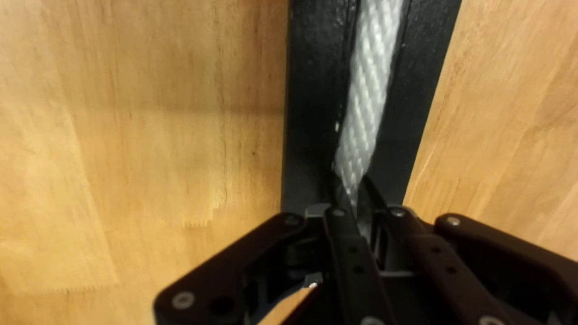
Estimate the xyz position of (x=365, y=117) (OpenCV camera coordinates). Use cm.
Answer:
(3.4, -2.1, 14.9)

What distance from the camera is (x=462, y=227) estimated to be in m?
0.116

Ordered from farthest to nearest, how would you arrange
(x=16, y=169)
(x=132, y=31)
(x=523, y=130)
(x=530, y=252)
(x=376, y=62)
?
1. (x=523, y=130)
2. (x=16, y=169)
3. (x=132, y=31)
4. (x=376, y=62)
5. (x=530, y=252)

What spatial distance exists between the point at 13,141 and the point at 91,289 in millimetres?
134

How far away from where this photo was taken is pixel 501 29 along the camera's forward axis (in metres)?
0.200

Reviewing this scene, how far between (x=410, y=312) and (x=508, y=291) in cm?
4.4

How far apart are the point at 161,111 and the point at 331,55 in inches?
4.23

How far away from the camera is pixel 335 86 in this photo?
151 mm

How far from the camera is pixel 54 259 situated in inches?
9.52

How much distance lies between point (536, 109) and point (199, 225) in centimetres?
25.6

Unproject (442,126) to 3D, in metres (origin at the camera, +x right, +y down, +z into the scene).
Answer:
(0.106, -0.026, 0.230)

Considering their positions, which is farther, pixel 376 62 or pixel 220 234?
pixel 220 234

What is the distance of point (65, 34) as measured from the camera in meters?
0.167

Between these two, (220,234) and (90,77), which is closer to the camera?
(90,77)

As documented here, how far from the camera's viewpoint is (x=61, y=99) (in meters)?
0.183

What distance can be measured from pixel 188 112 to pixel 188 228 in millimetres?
93

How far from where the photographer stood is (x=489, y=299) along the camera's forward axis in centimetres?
7.5

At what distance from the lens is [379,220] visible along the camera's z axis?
5.07 inches

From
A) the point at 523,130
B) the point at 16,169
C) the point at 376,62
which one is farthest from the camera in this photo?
the point at 523,130

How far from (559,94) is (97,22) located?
0.960 feet

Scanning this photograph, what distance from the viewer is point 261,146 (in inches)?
8.55

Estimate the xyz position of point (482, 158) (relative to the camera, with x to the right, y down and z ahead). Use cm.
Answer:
(14.7, -0.4, 25.2)

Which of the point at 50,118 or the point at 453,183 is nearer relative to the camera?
the point at 50,118
